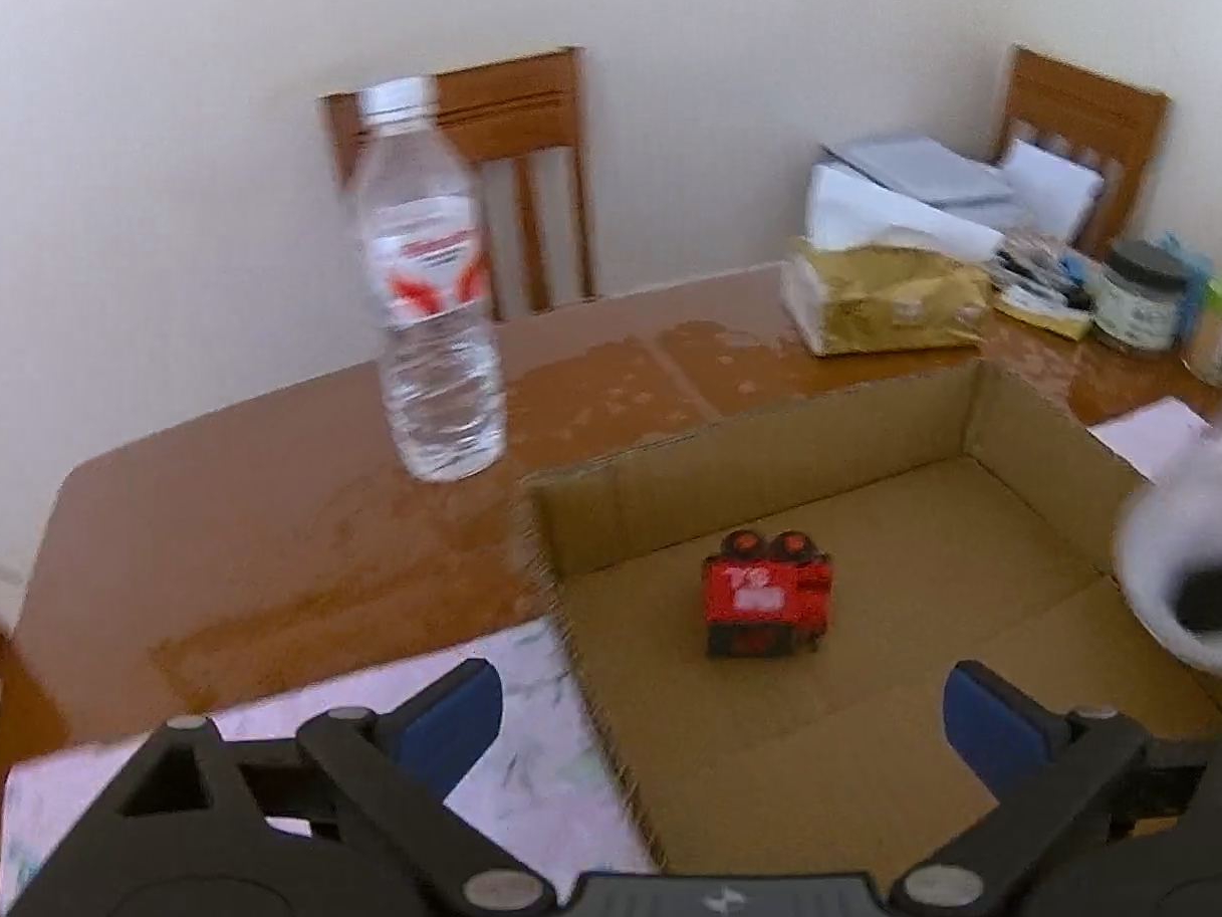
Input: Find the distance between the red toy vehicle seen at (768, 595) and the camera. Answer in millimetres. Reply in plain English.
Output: The red toy vehicle seen at (768, 595) sits 290 mm from the camera.
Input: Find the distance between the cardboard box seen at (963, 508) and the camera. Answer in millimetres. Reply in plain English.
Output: The cardboard box seen at (963, 508) sits 372 mm from the camera.
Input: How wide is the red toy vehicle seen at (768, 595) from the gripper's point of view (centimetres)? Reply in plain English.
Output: Width-wise, the red toy vehicle seen at (768, 595) comes in at 5.2 cm.
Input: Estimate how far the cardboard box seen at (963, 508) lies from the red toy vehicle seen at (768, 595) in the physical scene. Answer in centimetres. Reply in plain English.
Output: The distance of the red toy vehicle seen at (768, 595) from the cardboard box seen at (963, 508) is about 13.7 cm.
